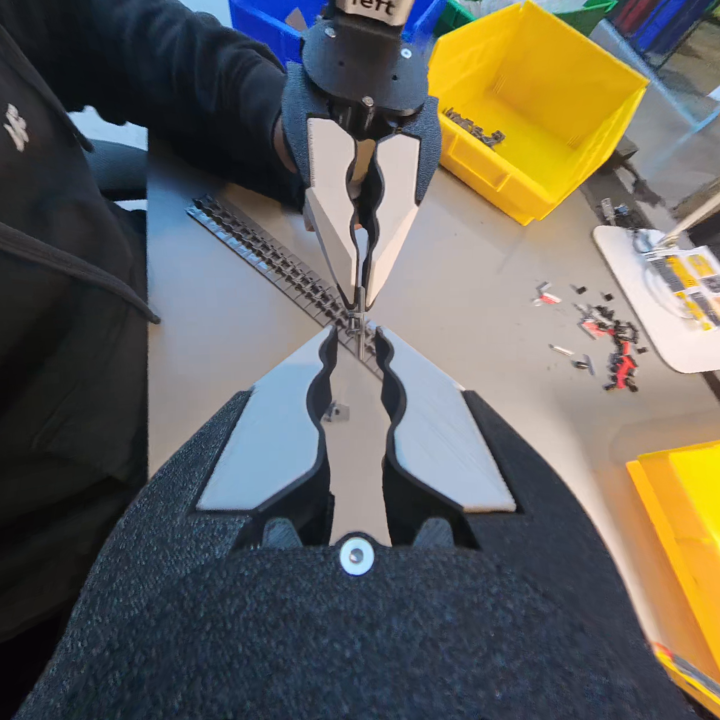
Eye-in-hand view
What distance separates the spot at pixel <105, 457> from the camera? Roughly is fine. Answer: 19cm
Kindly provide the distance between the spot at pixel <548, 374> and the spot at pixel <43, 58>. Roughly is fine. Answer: 51cm
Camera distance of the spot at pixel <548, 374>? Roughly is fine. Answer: 31cm
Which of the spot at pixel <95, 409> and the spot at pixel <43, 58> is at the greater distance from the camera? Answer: the spot at pixel <43, 58>
